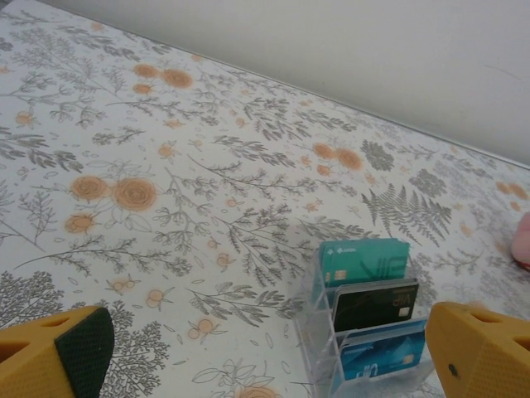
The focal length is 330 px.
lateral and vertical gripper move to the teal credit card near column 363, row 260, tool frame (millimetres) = 85 right, 98 down
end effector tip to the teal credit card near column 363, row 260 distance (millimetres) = 210
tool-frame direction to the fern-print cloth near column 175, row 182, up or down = down
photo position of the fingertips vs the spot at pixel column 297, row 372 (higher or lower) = higher
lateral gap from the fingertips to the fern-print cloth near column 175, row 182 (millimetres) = 94 left
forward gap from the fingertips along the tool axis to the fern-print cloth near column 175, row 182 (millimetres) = 245
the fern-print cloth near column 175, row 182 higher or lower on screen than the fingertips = higher
